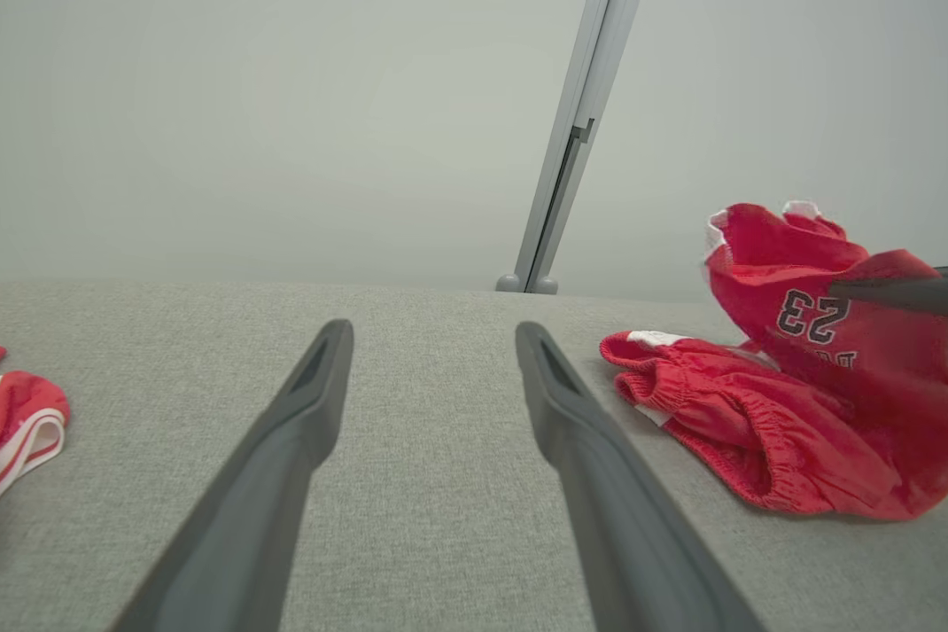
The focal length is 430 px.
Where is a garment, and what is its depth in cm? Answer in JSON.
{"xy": [825, 413], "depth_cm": 24.1}
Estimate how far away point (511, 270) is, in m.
0.739
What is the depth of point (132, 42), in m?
0.501
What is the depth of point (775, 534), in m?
0.224
